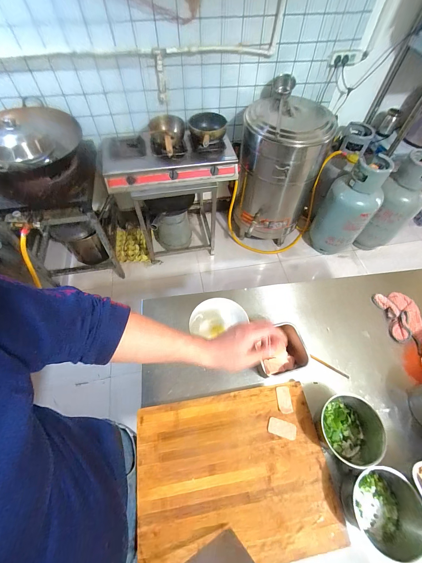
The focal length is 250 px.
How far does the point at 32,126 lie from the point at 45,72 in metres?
0.25

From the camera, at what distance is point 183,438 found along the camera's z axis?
55.2cm

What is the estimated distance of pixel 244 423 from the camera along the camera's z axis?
1.863 feet

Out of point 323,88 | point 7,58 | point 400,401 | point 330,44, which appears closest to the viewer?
point 400,401

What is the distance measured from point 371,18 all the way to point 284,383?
1.79m

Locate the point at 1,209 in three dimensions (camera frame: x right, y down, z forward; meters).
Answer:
(-0.978, -0.336, 1.183)

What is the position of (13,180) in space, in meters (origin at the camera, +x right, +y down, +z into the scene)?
(-0.895, -0.457, 1.149)

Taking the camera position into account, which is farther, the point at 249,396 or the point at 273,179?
the point at 273,179

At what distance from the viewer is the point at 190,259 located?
1.90m

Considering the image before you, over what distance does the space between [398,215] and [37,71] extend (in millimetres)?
2101

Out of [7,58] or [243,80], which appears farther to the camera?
[243,80]

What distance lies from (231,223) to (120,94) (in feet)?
3.43

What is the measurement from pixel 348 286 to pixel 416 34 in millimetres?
1489

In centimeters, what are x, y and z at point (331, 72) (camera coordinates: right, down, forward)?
(68.3, -118.0, 139.2)

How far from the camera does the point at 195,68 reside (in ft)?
4.29

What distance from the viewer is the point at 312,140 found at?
1.22 metres

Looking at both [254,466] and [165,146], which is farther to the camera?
[165,146]

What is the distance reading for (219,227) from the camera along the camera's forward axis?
199.9 cm

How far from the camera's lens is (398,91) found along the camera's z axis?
5.030ft

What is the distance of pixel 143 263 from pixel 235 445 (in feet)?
4.88

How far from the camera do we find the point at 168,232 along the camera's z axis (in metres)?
1.86

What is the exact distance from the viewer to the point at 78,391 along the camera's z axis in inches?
55.76

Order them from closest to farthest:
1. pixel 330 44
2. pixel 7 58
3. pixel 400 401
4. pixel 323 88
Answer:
pixel 400 401 → pixel 7 58 → pixel 330 44 → pixel 323 88
